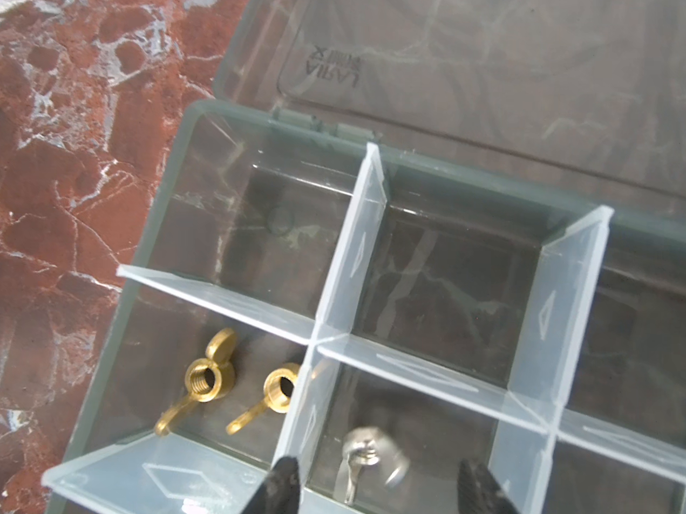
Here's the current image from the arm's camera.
Input: Depth of the point at x=51, y=464 minus depth of the blurred silver wing nut near x=369, y=458?
Output: About 3.5 centimetres.
Input: Please tell me the depth of the smoky lid near x=598, y=52 as seen from the camera.
Output: The smoky lid near x=598, y=52 sits about 16.2 centimetres away.
Input: Let me know how far beyond the point at x=627, y=13 the point at x=65, y=265 sits along the viewing direction.
Output: It's 4.2 centimetres farther away.
Input: Quick one: depth of the point at x=37, y=167?
Output: Looks like 21.7 centimetres.
Input: For this photo, is the point at x=682, y=123 or the point at x=23, y=20 closer to the camera?
Output: The point at x=682, y=123 is the nearer one.
Input: How far off is the point at x=481, y=99 from whoever took this picture?
Output: Somewhere near 17.0 centimetres.
Input: Kindly provide the distance between the smoky lid near x=598, y=52 and the blurred silver wing nut near x=369, y=458.
Output: Best guess: 20.2 centimetres.
